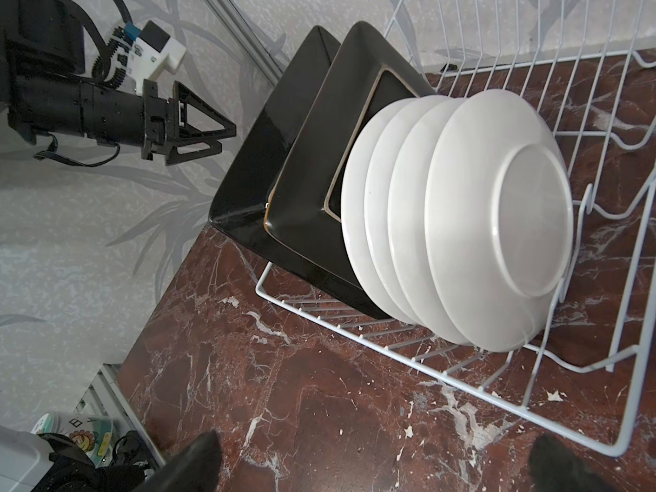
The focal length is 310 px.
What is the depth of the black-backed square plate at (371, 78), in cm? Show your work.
True size: about 19.6 cm
Opposite edges: (307, 258), (391, 46)
Size in the image = sqrt((391 - 307)^2 + (258 - 46)^2) = 228 px
Depth = focal length * true size / size in the image = 310 * 19.6 / 228 = 26.6 cm
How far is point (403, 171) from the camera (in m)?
0.225
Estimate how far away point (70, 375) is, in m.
0.629
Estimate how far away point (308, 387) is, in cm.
40.8
